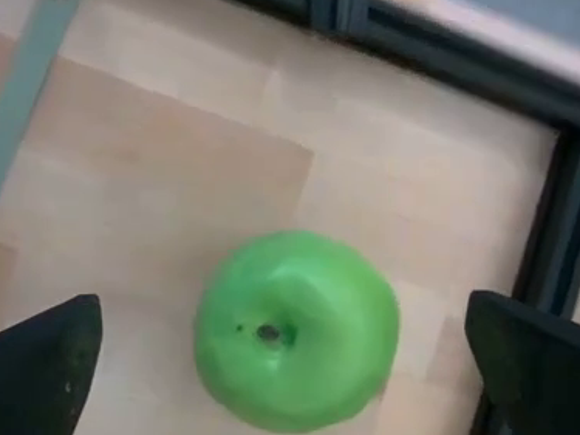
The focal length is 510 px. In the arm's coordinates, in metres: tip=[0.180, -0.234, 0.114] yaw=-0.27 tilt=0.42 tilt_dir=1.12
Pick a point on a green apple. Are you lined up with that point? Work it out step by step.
Green apple: at (296, 330)
Going straight down, the gripper lands at: (267, 298)
Error right in the image: about 0.009 m
Error up in the image: about -0.010 m
Image right, in the arm's axes = (cos(yaw), sin(yaw)) = (cos(-0.27), sin(-0.27)) = (0.964, -0.267)
Image up, in the arm's axes = (-sin(yaw), cos(yaw)) = (0.267, 0.964)
Move = error right * image right + error up * image up = 0.009 * (0.964, -0.267) + (-0.010) * (0.267, 0.964) = (0.006, -0.012) m
Target = tip + move = (0.180, -0.234) + (0.006, -0.012) = (0.186, -0.246) m
Length of the move = sqrt(0.006^2 + (-0.012)^2) = 0.013 m
Lined up (within 0.02 m)? 0.013 < 0.02, so yes
